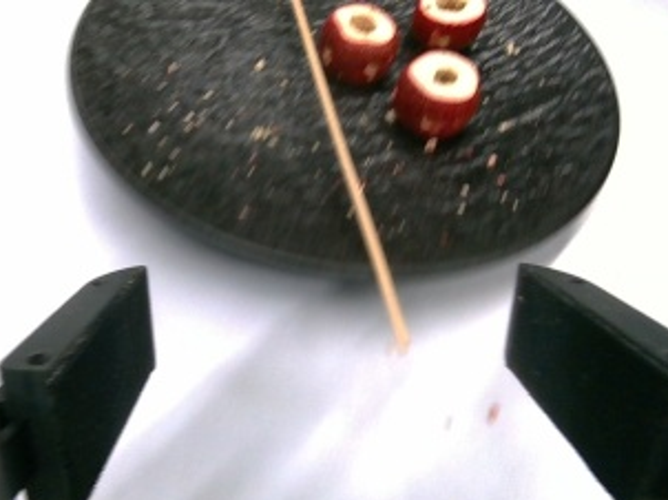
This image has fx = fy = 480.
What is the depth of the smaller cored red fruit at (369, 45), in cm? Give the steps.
Physical size ≈ 3.0 cm
Opposite edges: (320, 37), (397, 50)
Apparent size = sqrt((397 - 320)^2 + (50 - 37)^2) = 78 px
Depth = focal length * physical size / apparent size = 480 * 3.0 / 78 = 18.5 cm
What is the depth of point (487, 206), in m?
0.158
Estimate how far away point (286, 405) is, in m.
0.138
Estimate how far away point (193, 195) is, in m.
0.147
